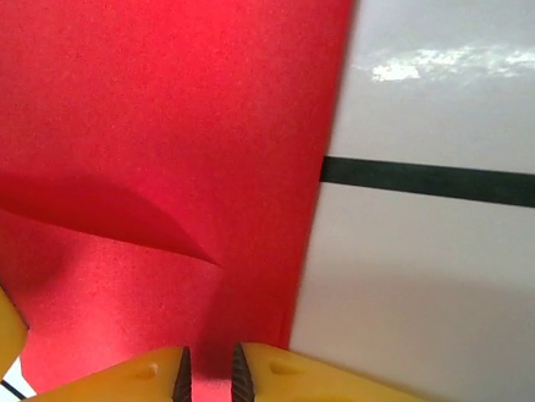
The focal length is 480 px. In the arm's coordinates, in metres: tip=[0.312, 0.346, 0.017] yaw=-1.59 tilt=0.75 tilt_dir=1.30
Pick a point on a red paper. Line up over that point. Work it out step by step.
Red paper: pixel (139, 48)
Where the gripper would land: (224, 361)
Gap right in the picture ≈ -0.018 m
Gap up in the picture ≈ 0.060 m
Picture right, in the arm's axes = (cos(yaw), sin(yaw)) = (cos(-1.59), sin(-1.59)) = (-0.019, -1.000)
Picture up, in the arm's axes = (-sin(yaw), cos(yaw)) = (1.000, -0.019)
Move = gap right × picture right + gap up × picture up = -0.018 × (-0.019, -1.000) + 0.060 × (1.000, -0.019) = (0.060, 0.017) m
Target = tip + move = (0.312, 0.346) + (0.060, 0.017) = (0.372, 0.363) m
Length of the move = √(0.060² + 0.017²) = 0.062 m
Already lined up (within 0.02 m)? 0.062 ≥ 0.02, so no
